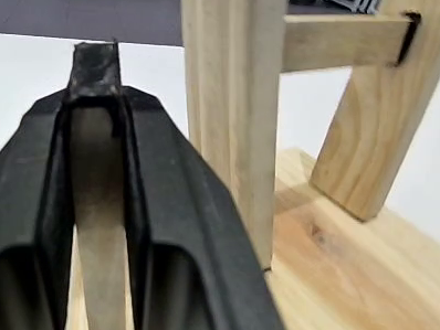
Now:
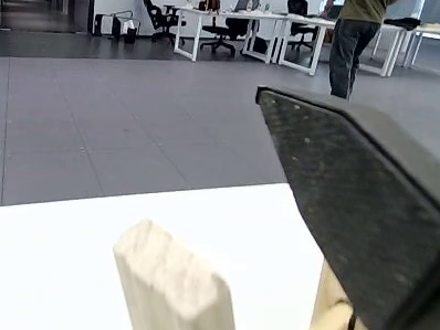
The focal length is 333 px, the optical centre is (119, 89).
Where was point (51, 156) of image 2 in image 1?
hidden
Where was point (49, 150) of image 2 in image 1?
hidden
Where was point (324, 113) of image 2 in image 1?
on the gripper
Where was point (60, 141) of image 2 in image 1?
hidden
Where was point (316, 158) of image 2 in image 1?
on the gripper
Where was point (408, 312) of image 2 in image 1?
on the gripper
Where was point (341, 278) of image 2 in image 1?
on the gripper
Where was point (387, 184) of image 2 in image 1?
on the gripper
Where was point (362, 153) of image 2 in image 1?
on the gripper
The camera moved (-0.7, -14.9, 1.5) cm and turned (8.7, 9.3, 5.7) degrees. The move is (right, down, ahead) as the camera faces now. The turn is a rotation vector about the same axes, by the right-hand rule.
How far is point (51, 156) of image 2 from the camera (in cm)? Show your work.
Match in image 1: hidden, so can't triangulate
Depth: about 175.7 cm
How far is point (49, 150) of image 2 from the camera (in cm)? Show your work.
Match in image 1: hidden, so can't triangulate
Depth: about 180.4 cm
